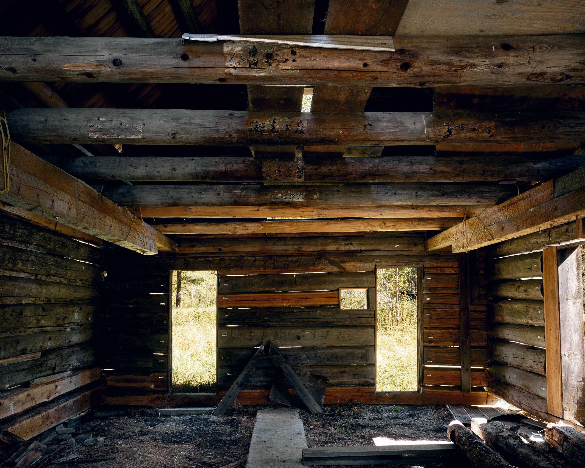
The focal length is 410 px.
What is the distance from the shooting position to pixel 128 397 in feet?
22.6

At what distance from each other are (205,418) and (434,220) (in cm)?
455

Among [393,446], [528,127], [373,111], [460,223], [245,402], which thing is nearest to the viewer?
[528,127]

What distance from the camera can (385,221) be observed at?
6061 mm

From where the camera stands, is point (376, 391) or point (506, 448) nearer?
point (506, 448)

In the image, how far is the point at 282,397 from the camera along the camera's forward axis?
6.76 metres

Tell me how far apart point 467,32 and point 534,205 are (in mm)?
2309

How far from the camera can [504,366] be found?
6506 millimetres

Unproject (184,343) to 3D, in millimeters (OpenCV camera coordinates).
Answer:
(-3050, 3104, 11732)

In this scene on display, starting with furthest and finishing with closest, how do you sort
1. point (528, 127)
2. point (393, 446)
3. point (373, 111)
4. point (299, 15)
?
1. point (393, 446)
2. point (373, 111)
3. point (528, 127)
4. point (299, 15)

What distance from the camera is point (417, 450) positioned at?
14.2 ft

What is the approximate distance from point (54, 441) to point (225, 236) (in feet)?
12.3

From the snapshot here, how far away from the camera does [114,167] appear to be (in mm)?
3586

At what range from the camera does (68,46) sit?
211cm

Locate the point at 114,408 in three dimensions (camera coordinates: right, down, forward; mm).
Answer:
(-2893, 2843, 6740)

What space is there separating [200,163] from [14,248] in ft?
8.66

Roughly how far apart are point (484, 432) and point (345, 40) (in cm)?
416

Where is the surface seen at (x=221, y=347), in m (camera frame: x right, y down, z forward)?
(-1.22, 1.95, 7.09)

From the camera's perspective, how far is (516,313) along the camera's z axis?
6023 millimetres

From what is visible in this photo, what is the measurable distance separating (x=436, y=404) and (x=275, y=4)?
6.85 m

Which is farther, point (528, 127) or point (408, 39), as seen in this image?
point (528, 127)

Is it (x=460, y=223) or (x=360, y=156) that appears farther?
(x=460, y=223)

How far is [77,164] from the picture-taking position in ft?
11.6
